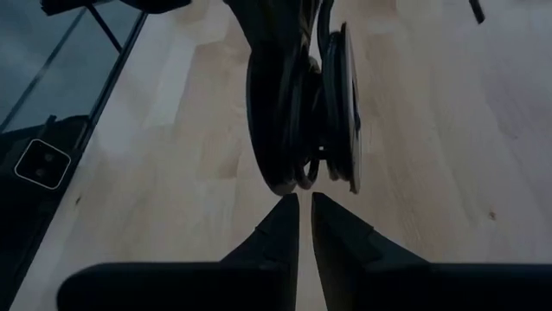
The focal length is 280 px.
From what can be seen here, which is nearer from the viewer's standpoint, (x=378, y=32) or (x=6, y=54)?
(x=378, y=32)

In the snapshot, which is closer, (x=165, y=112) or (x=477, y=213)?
(x=477, y=213)

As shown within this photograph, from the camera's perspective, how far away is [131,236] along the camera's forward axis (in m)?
0.251

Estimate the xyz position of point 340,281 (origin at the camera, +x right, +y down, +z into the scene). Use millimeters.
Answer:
(16, 32, 71)

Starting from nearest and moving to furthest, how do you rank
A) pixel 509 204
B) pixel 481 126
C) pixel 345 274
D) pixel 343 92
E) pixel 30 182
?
pixel 345 274
pixel 343 92
pixel 509 204
pixel 481 126
pixel 30 182

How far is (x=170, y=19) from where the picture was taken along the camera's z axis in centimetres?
44.4

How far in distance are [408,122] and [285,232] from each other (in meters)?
0.204

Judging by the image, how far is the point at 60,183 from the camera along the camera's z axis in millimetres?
298

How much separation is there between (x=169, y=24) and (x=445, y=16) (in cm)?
37.6

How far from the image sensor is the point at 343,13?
337 mm

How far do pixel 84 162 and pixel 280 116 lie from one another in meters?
0.307

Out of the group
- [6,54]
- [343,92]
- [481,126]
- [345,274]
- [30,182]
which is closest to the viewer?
[345,274]

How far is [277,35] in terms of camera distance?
0.127m

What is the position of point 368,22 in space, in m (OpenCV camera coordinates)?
(0.104, -0.149, 0.317)

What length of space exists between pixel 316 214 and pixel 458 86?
0.734 ft

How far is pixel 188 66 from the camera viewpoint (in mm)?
365

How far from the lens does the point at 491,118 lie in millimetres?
219

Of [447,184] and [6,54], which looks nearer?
[447,184]

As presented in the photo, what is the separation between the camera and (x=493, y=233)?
17.8 cm

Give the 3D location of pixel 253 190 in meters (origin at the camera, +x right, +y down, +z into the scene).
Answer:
(-0.020, 0.030, 0.243)

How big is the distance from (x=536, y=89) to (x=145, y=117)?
1.242 ft

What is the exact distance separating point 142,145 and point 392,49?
283 mm

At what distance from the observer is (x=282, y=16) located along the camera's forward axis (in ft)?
0.412
